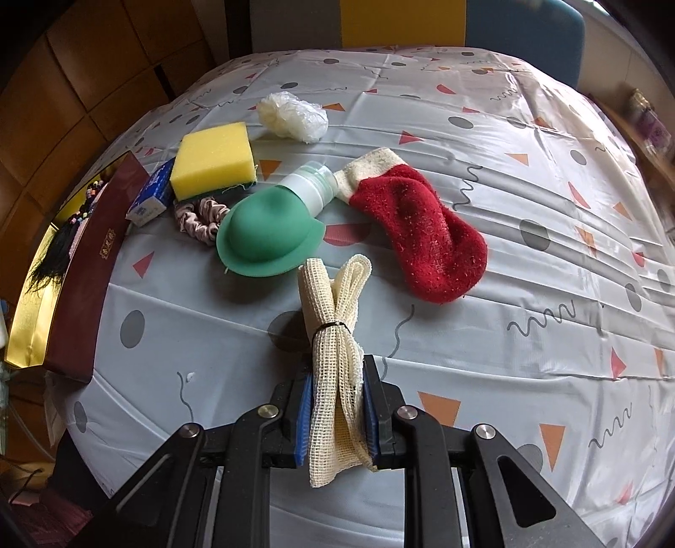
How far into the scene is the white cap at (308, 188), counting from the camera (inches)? Maybe 6.2 in.
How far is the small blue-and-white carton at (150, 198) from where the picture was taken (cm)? Estimated at 18.5 cm.
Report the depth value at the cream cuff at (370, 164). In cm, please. It's roughly 19.1 cm from the lens.
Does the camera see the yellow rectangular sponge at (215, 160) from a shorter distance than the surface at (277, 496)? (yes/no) No.
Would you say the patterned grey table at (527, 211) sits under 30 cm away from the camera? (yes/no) Yes.
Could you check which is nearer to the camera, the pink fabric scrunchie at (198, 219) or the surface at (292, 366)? The nearer one is the surface at (292, 366).
